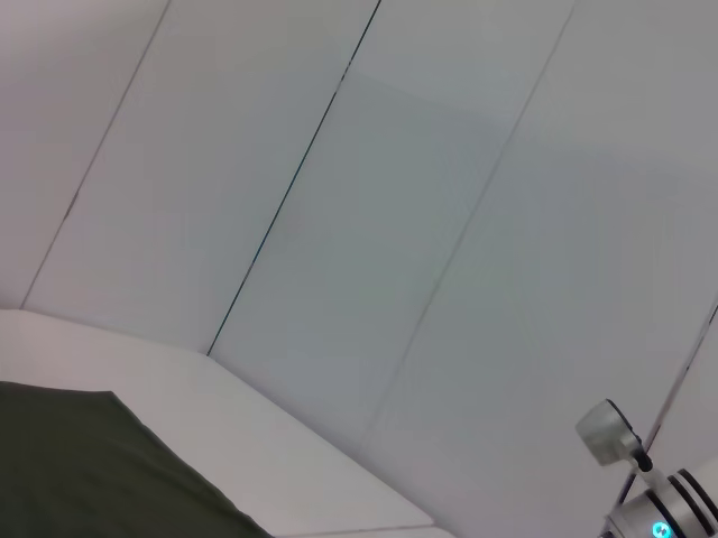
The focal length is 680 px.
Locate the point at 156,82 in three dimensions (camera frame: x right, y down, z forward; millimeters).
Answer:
(-297, -292, 1049)

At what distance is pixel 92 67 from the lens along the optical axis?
96.9 cm

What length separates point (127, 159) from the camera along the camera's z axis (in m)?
1.05

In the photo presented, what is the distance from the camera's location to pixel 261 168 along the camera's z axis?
1250 millimetres

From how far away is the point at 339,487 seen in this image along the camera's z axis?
0.93 m

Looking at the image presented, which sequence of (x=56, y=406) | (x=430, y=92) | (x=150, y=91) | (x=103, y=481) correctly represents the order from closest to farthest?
(x=103, y=481), (x=56, y=406), (x=150, y=91), (x=430, y=92)

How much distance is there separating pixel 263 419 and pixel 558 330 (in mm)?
461

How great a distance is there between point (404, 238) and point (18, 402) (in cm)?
66.2

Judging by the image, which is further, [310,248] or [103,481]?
[310,248]

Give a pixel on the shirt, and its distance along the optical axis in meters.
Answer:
[91,472], 0.612 meters

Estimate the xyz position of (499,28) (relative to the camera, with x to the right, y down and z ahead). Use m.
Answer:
(0.252, -0.417, 1.170)

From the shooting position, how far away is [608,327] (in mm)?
941

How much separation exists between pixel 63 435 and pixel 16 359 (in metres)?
0.20

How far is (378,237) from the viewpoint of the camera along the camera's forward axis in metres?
1.18

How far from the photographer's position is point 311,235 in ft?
4.13

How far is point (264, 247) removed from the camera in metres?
1.31

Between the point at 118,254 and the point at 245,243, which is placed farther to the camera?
the point at 245,243

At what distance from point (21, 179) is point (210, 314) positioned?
43.6 centimetres
